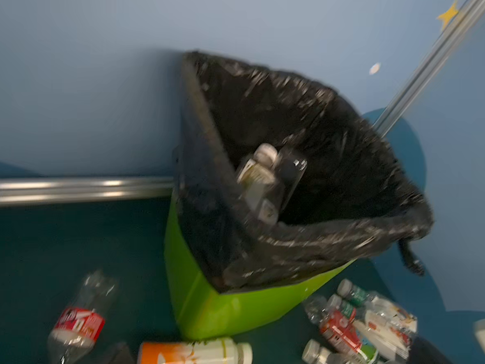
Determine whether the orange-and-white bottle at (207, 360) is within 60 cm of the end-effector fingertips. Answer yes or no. yes
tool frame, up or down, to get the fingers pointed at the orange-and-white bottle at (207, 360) down
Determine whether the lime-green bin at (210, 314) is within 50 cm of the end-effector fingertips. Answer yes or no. yes
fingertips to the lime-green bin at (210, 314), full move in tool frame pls 8.0 cm left; 23.4 cm down; 21.3 cm forward
